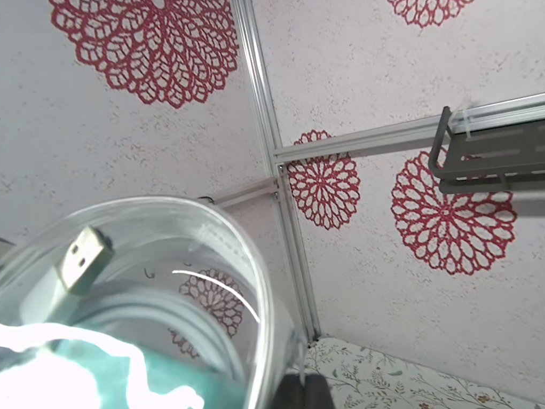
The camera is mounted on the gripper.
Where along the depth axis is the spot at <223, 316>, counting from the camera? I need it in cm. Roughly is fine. 11 centimetres or so.
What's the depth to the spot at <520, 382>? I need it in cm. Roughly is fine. That's 56 centimetres.
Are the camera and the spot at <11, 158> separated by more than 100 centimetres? no
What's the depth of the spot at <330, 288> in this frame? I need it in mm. The camera is 847 millimetres from the spot at <330, 288>.
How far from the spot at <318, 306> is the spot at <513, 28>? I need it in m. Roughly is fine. Estimated: 0.67 metres.
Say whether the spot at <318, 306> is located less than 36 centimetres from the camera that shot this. no
